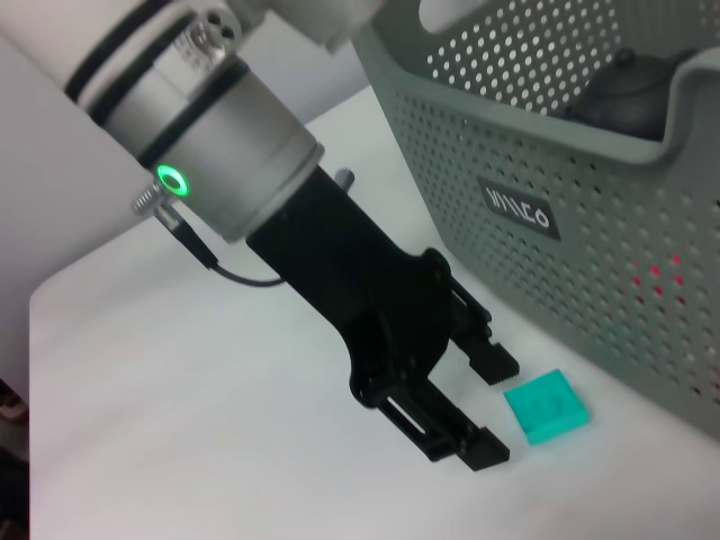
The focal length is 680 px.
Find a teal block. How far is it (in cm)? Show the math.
Pixel: (545, 405)
Opposite edges: (518, 421), (576, 392)
Apparent span = √((576 - 518)² + (421 - 392)²) = 65 px
Physical span ≈ 3.1 cm
Distance from the camera = focal length × physical span / apparent span = 680 × 3.1 / 65 = 32.4 cm
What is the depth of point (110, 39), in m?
0.233
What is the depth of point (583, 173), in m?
0.250
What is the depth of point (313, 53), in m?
0.786
